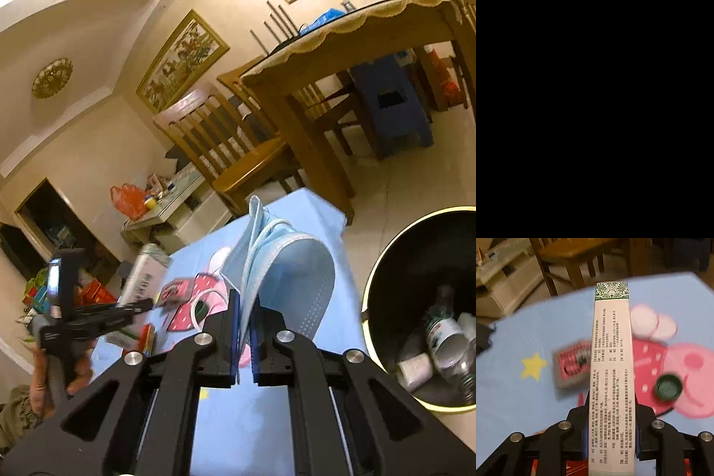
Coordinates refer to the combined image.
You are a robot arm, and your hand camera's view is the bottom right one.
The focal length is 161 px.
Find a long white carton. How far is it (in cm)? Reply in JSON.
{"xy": [612, 373], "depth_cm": 8.0}
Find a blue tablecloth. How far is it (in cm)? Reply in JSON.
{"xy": [499, 405], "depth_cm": 20.0}
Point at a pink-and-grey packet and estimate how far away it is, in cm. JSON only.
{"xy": [573, 367], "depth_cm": 19.1}
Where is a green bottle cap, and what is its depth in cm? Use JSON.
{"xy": [668, 387], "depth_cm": 17.0}
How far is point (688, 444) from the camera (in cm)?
6.2
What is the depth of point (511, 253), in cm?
87.7
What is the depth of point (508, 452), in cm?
4.9
